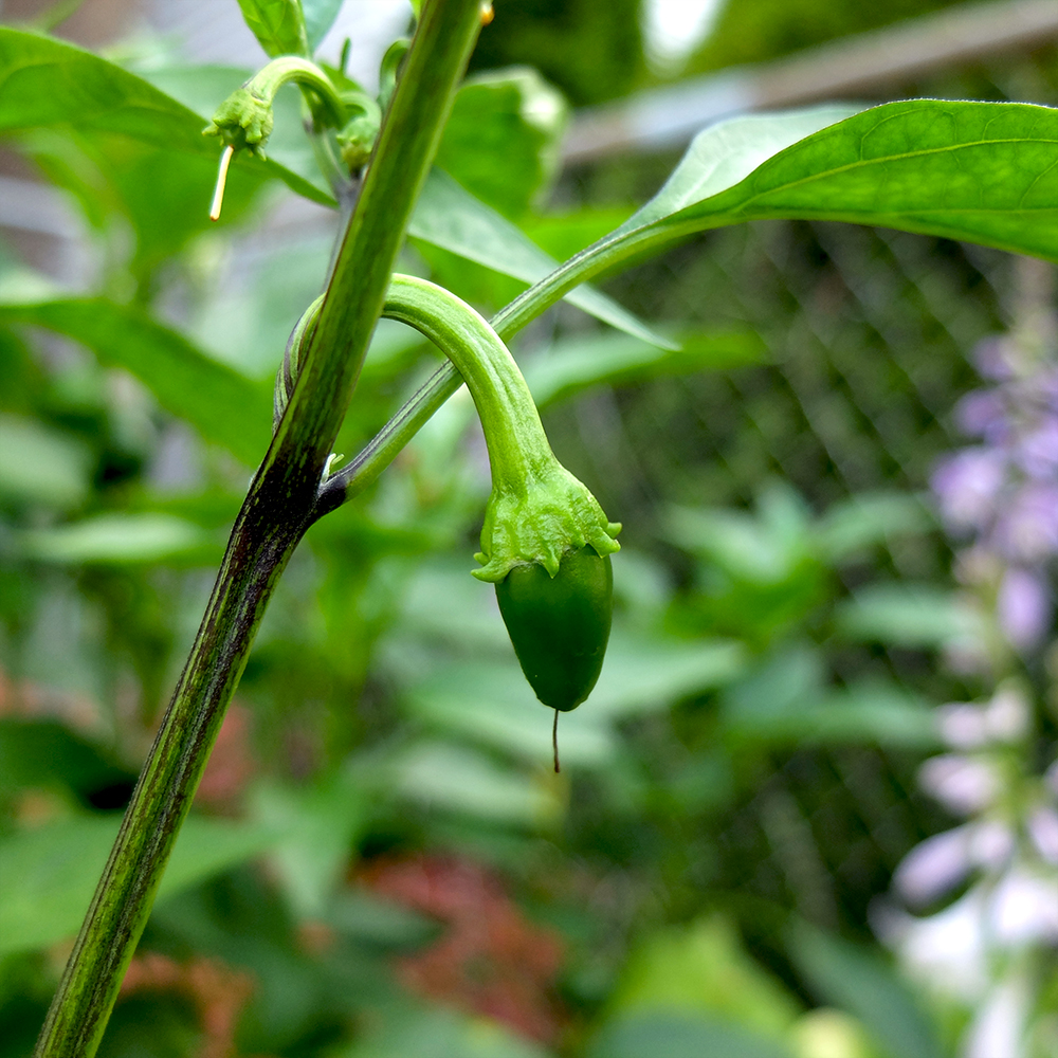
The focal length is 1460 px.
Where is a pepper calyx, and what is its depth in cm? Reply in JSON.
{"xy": [542, 525], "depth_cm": 13.5}
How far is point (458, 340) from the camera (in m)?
0.14
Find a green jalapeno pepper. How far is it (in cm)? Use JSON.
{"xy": [521, 504], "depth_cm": 13.7}
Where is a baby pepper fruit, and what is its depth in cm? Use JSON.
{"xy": [560, 622], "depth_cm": 13.5}
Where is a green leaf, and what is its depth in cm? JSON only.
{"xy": [504, 248], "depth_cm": 17.4}
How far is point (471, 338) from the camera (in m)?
0.14
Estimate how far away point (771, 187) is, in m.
0.16
